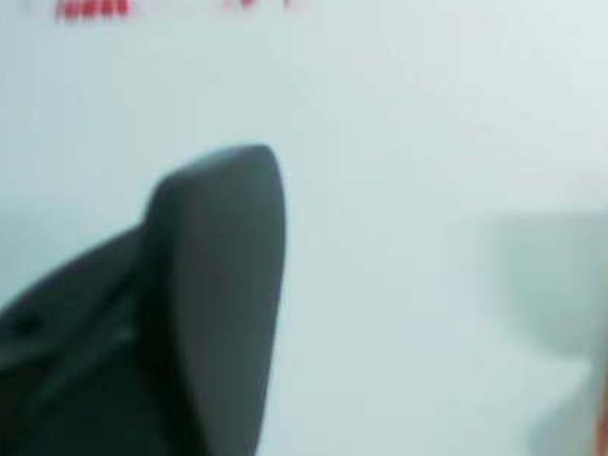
Along the camera's viewing axis, pixel 9,429 is 7.3 centimeters out.
Pixel 415,48 and pixel 66,409 are 16.6 centimeters apart.
From the viewpoint of this photo, pixel 564,382 is 19.8 centimeters away.
Pixel 415,48 sits 22.1 centimeters from the camera.
